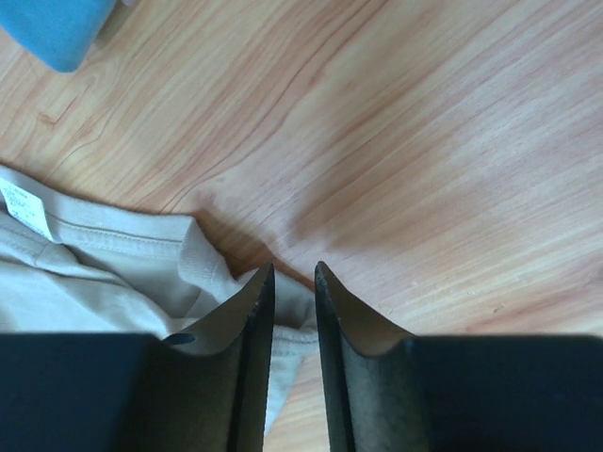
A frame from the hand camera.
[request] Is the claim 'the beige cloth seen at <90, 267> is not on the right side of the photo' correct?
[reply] yes
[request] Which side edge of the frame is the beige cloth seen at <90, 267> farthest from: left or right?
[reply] right
